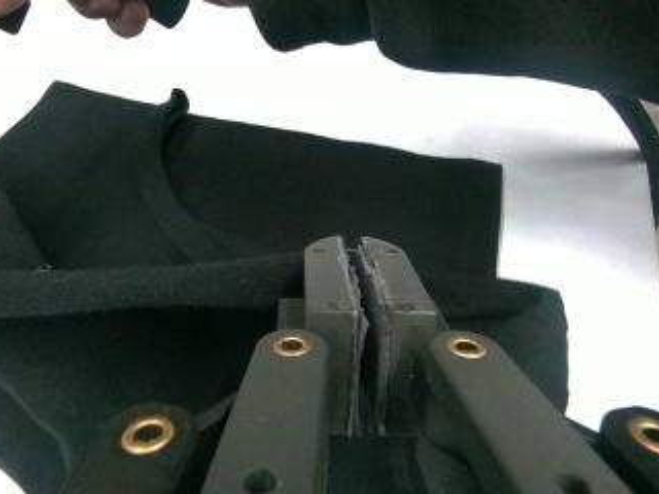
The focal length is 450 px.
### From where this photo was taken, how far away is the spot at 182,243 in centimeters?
23.8 centimetres

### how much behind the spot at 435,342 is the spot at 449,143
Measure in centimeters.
20.7 centimetres

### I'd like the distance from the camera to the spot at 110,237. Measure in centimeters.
24.1 centimetres

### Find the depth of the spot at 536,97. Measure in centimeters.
30.4 centimetres

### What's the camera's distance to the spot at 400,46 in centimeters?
18.5 centimetres

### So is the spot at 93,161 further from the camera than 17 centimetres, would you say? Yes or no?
Yes

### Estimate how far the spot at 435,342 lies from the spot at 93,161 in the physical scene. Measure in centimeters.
27.0 centimetres

